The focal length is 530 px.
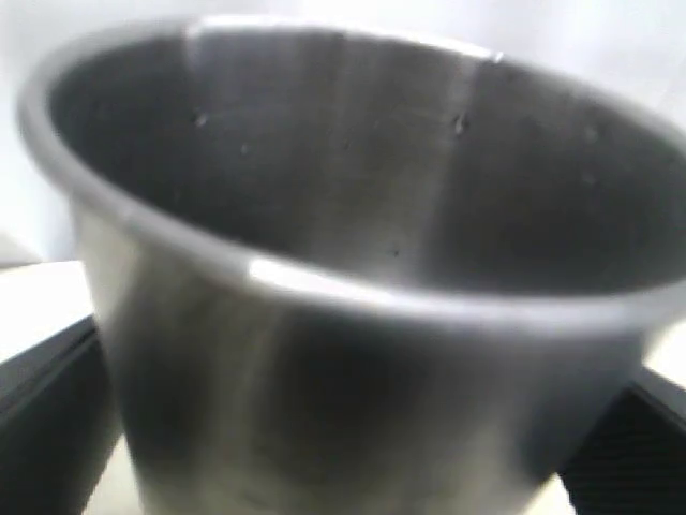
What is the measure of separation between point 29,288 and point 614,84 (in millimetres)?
360

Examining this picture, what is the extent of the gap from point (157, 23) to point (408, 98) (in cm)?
16.0

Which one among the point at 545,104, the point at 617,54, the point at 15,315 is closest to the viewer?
the point at 545,104

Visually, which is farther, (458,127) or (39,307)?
(39,307)

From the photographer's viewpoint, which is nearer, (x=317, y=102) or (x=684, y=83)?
(x=317, y=102)

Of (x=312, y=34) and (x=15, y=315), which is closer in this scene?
(x=312, y=34)

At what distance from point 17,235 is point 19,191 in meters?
0.023

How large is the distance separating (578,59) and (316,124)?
268 mm

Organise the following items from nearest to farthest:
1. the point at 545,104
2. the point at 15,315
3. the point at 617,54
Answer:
the point at 545,104 < the point at 15,315 < the point at 617,54

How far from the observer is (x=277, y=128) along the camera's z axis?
116 mm

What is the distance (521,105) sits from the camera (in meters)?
0.106

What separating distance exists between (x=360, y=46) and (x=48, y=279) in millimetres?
215

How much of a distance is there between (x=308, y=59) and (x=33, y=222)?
0.203 meters

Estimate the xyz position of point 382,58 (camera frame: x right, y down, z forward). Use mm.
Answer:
(9, -37, 112)

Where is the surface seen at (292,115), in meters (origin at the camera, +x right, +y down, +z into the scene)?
(-0.011, -0.026, 0.116)

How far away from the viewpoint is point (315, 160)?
0.123 metres

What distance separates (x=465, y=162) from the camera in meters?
0.117

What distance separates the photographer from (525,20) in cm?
29.8

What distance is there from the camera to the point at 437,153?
0.120 metres

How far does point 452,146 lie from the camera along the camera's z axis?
11.7cm

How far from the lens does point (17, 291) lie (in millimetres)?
247

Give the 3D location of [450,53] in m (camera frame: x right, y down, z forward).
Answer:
(0.023, -0.037, 0.109)

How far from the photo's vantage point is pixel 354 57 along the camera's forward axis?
11.2 cm
